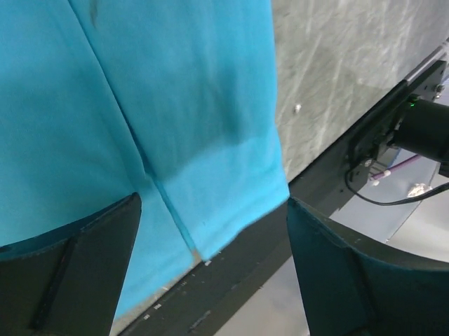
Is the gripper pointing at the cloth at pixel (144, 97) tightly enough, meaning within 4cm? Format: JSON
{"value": false}
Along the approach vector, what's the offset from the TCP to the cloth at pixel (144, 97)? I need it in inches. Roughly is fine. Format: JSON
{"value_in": 1}
